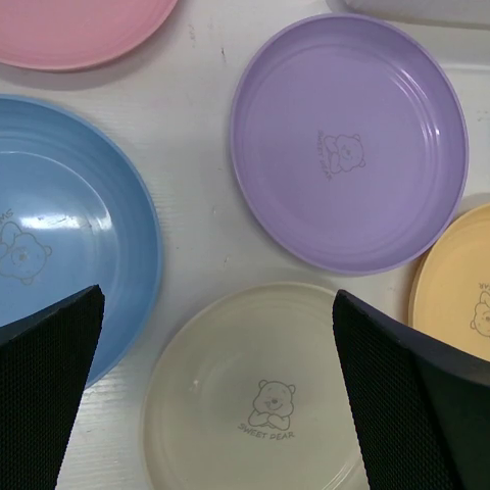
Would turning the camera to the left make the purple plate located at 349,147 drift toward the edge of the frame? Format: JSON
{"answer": "yes"}
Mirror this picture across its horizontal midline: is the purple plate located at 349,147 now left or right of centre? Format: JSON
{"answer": "right"}
